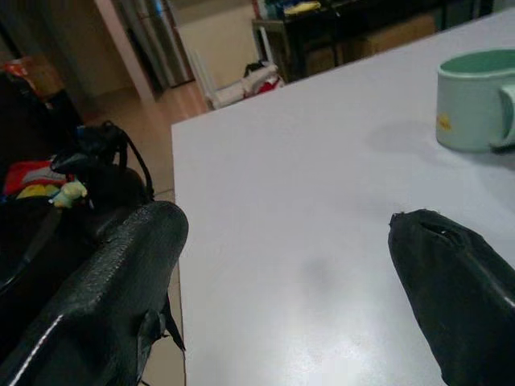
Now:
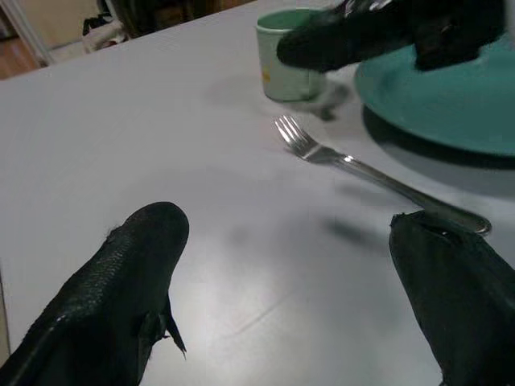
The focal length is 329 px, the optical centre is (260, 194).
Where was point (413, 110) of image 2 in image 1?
out of view
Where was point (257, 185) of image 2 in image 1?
hidden
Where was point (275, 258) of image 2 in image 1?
hidden
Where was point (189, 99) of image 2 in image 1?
[352, 143]
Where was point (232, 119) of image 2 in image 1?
[401, 167]
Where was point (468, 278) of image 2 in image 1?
on the gripper
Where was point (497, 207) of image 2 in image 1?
out of view
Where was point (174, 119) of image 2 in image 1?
[337, 162]
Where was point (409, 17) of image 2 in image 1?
out of view
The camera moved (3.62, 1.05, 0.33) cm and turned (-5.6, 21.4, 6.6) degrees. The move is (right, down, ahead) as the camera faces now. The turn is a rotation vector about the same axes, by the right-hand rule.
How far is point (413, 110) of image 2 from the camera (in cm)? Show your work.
In image 1: out of view, so can't triangulate
Depth by eye: about 31.0 cm
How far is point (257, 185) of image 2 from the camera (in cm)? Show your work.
In image 1: hidden, so can't triangulate
Depth by eye: about 27.4 cm
